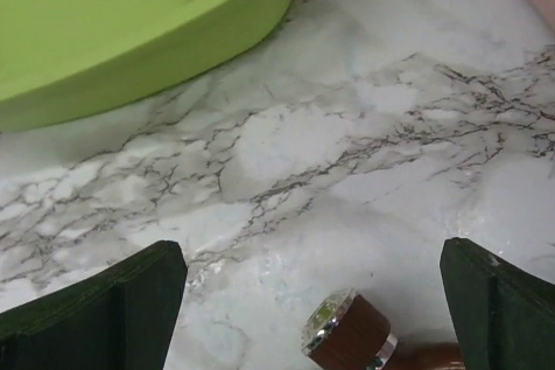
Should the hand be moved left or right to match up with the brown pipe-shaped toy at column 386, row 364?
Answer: Right
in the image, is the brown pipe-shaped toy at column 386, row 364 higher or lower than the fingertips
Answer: Lower
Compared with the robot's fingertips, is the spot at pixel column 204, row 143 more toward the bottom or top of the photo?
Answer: Top
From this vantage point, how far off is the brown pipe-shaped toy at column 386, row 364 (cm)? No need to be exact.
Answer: 21 cm
